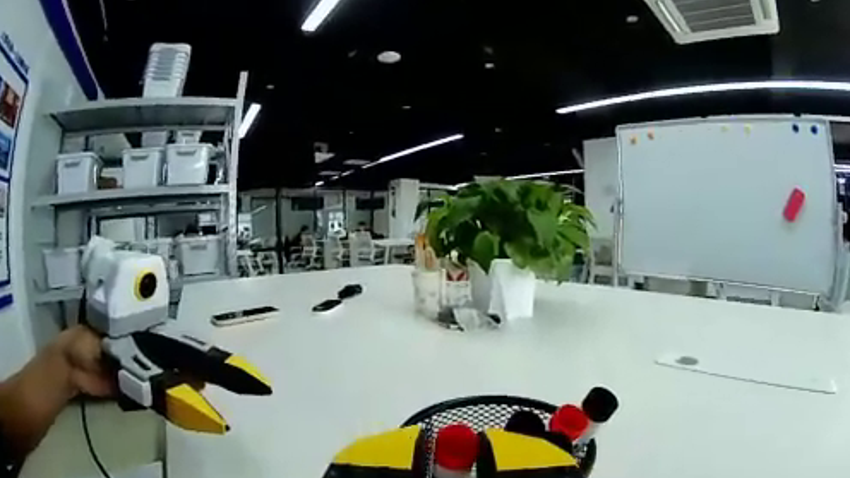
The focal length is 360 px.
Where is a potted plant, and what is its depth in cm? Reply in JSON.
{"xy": [516, 233], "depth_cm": 65.4}
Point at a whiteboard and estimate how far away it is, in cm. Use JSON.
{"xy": [706, 182], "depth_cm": 99.6}
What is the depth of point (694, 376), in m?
0.38
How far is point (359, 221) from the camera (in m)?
6.11
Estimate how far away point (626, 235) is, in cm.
127.7
